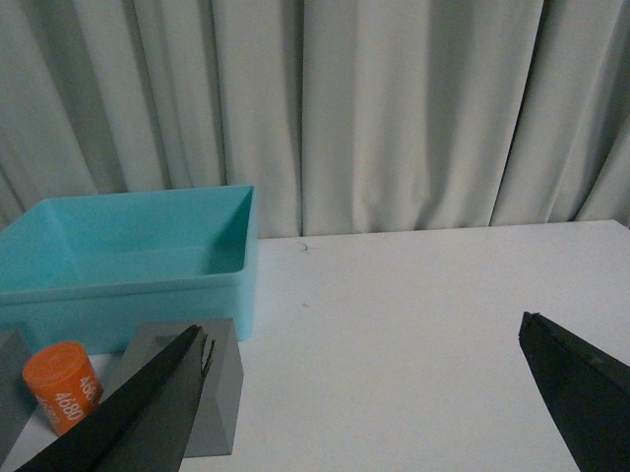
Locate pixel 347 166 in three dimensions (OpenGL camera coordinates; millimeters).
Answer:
(49, 112, -590)

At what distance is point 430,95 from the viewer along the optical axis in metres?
0.56

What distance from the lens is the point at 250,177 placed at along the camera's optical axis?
60.0cm

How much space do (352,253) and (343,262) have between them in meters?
0.03

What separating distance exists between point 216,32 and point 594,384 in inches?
20.88

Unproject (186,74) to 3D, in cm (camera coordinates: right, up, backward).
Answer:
(-16.6, 21.5, -50.3)

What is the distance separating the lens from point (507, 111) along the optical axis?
1.799ft

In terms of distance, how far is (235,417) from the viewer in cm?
37.1

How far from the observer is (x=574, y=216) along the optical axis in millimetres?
690

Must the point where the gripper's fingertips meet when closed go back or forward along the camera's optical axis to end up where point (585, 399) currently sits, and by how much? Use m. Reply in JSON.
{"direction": "back", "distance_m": 0.021}

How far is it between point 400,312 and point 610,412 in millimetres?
437

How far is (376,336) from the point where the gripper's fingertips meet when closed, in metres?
0.38

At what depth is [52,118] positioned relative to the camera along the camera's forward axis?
0.54m

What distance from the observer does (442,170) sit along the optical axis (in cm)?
61.7

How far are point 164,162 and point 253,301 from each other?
26.5 centimetres

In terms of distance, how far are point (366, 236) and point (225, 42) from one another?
0.36m

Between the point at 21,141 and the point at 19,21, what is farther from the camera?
the point at 21,141

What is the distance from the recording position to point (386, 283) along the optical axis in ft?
1.82

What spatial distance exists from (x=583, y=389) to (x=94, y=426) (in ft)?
0.31

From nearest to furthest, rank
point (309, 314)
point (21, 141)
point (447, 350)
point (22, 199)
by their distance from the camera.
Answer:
1. point (447, 350)
2. point (309, 314)
3. point (21, 141)
4. point (22, 199)

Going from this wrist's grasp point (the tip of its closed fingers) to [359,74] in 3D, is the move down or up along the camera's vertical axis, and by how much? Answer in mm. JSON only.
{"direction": "up", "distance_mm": 242}

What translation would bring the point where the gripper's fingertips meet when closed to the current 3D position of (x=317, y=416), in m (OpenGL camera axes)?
(-0.006, -0.148, -0.278)

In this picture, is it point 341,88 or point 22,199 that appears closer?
point 341,88

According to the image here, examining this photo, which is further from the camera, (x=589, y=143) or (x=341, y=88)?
(x=589, y=143)

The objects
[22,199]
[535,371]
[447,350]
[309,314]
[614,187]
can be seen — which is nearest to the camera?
[535,371]

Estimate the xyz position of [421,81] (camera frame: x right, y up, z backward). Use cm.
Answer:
(14.7, 22.2, -54.1)

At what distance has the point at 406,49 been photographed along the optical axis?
1.695ft
